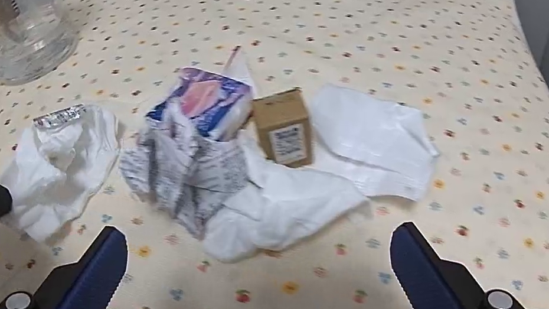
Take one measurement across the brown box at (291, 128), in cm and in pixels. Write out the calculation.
Actual span ≈ 3.1 cm
Endpoints: (259, 138), (310, 124)
Span in pixels = sqrt((310 - 259)^2 + (138 - 124)^2) = 53 px
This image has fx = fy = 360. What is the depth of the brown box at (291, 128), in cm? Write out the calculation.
Depth = focal length * actual span / span in pixels = 360 * 3.1 / 53 = 21.1 cm
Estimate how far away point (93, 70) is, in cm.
34.0
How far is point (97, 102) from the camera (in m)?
0.304
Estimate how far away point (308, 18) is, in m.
0.393
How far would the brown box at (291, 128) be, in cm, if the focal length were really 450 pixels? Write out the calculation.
Depth = focal length * actual span / span in pixels = 450 * 3.1 / 53 = 26.3 cm
